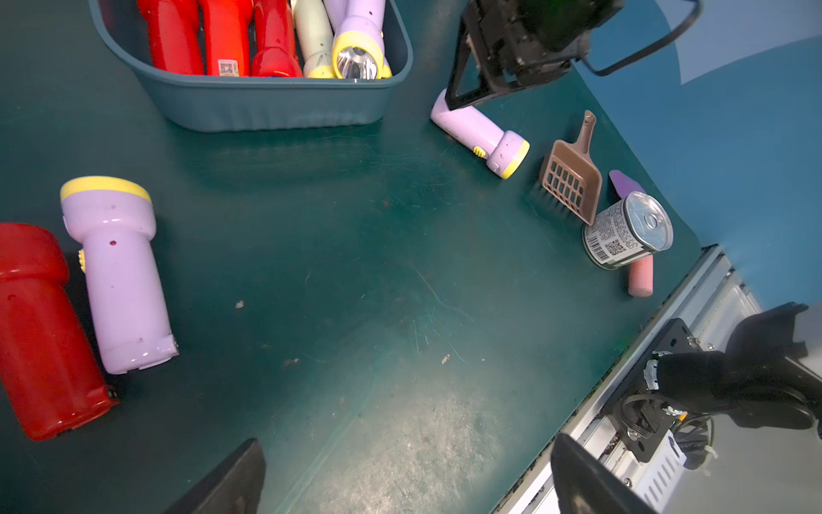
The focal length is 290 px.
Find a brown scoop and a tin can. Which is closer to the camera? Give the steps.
Brown scoop: at (572, 182), depth ≈ 38.7 cm
Tin can: at (629, 231), depth ≈ 32.5 cm
Compare the depths: 32.5 < 38.7
Closer to the camera: tin can
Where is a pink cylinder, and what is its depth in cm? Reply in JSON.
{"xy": [640, 277], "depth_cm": 36.8}
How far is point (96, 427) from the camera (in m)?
0.184
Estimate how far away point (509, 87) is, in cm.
24.4
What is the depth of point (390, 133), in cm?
32.1
